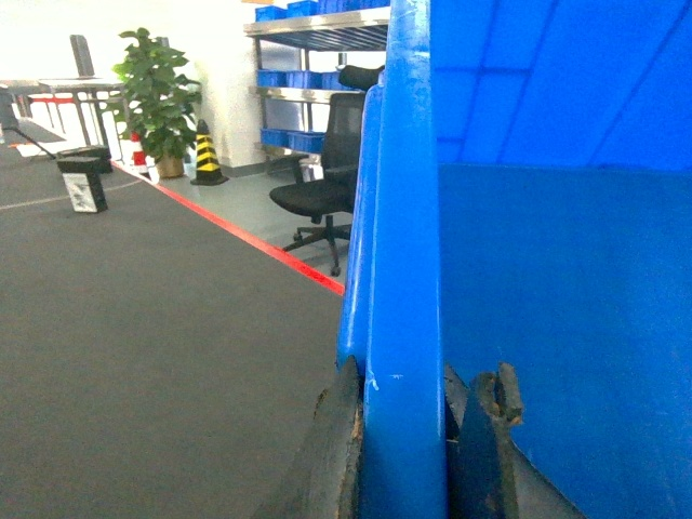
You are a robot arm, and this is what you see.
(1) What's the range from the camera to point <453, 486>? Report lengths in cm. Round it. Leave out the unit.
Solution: 8
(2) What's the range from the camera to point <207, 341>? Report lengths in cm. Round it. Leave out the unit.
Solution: 62
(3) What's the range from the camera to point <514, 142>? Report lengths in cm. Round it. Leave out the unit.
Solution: 30
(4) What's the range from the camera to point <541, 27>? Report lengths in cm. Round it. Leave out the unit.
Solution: 23
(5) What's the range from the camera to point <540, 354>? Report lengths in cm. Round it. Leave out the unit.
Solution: 25
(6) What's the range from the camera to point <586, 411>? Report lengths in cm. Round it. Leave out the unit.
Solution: 23
